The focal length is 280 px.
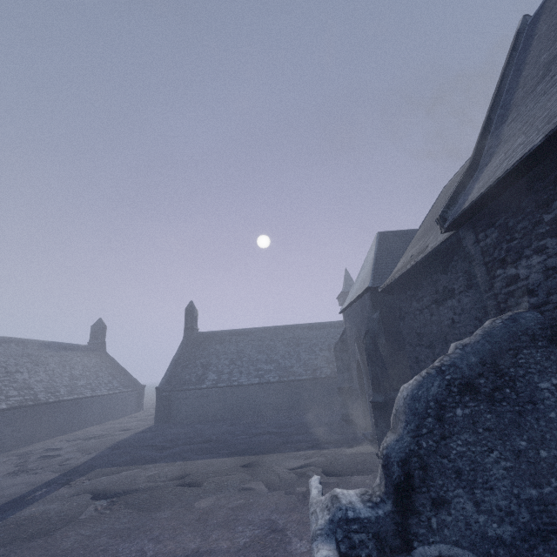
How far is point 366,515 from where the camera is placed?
416 cm

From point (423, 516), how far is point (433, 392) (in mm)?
1744

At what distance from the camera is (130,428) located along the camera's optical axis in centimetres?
2488

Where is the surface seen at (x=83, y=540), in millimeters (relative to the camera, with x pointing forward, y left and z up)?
(7621, 5347, -7180)

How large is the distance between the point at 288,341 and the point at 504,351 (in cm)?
2826

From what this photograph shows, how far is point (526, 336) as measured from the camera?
4.68 m

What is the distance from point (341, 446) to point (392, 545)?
452 inches

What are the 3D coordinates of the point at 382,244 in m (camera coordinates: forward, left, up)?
(17.72, -6.62, 2.13)

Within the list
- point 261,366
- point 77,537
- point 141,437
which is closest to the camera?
point 77,537

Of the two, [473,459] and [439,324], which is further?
[439,324]

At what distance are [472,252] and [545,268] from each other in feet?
5.78

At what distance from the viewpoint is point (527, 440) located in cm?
424

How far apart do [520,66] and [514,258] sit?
5971 millimetres

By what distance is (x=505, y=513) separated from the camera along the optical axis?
4004 millimetres

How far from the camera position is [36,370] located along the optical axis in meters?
26.1

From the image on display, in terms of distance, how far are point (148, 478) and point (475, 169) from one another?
53.7 feet

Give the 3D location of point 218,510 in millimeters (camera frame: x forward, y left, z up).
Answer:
(8680, 1885, -7229)

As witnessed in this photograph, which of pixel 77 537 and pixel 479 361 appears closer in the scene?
pixel 479 361

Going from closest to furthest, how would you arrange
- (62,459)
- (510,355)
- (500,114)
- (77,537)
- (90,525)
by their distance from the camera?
(510,355)
(500,114)
(77,537)
(90,525)
(62,459)

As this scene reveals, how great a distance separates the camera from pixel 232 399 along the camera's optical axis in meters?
26.5

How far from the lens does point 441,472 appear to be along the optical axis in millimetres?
4230

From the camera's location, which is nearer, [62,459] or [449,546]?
[449,546]

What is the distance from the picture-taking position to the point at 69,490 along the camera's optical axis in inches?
448
